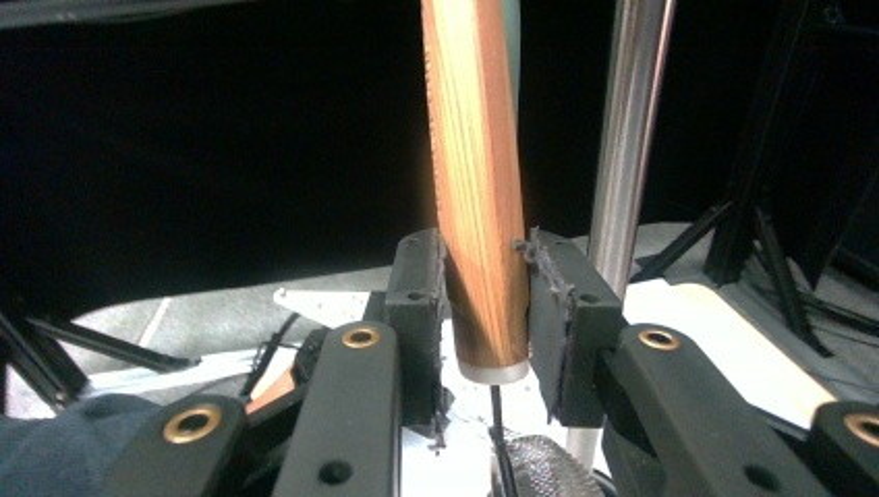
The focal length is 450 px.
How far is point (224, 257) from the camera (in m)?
1.315
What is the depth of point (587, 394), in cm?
7.9
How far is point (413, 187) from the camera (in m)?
1.297
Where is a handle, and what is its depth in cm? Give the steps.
Pixel: (477, 177)
Edge pixels: (436, 194), (521, 189)
Apparent span = sqrt((521 - 436)^2 + (194 - 189)^2) = 85 px
Real span: about 2.1 cm
Depth = focal length * real span / apparent span = 450 * 2.1 / 85 = 11.1 cm
